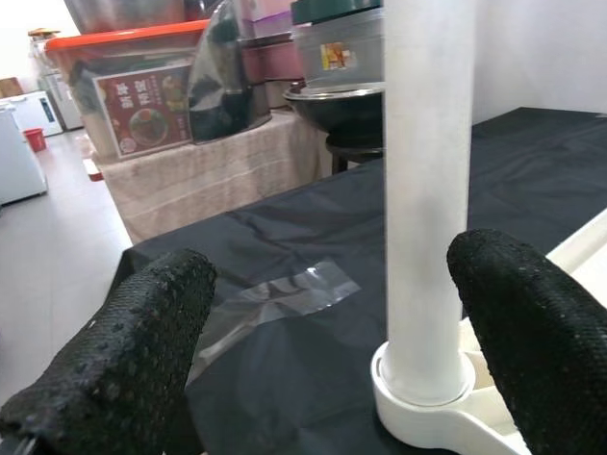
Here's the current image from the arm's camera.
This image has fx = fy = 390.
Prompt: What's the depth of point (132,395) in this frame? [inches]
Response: 2.4 in

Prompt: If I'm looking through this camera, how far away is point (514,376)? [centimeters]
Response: 7.5 cm

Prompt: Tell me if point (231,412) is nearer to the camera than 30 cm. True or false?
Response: True

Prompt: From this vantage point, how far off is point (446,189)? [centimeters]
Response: 15.2 cm

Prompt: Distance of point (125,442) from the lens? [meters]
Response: 0.061 m

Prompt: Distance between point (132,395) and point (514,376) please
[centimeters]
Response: 6.9 cm

